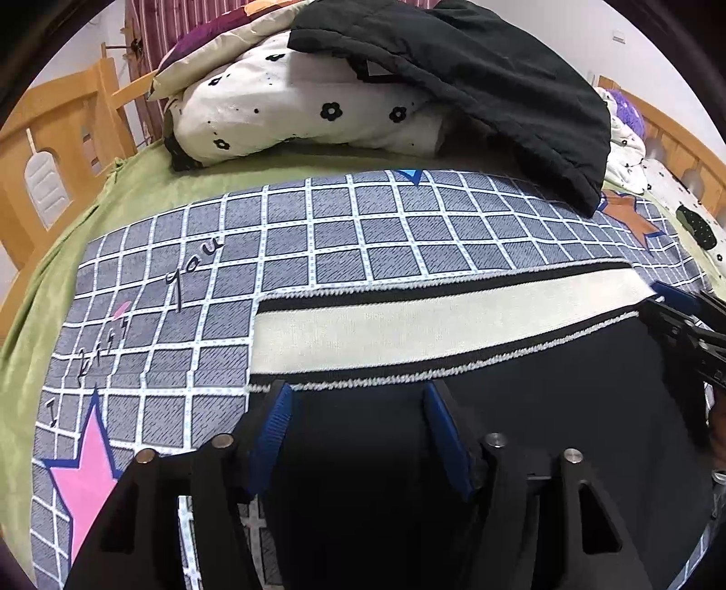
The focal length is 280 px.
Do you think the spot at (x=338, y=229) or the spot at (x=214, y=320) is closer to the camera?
spot at (x=214, y=320)

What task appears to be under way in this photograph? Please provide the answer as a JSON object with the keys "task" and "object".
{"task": "handling or folding clothing", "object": "black garment with a white band"}

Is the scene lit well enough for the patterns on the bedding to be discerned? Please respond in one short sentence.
Yes, the scene is lit well enough for the patterns to be clearly discerned.

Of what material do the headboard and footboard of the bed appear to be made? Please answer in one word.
Wood

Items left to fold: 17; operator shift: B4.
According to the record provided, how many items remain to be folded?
17 items

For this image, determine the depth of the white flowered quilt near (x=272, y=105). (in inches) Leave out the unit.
10.3

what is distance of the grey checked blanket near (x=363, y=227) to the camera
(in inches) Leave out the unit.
9.3

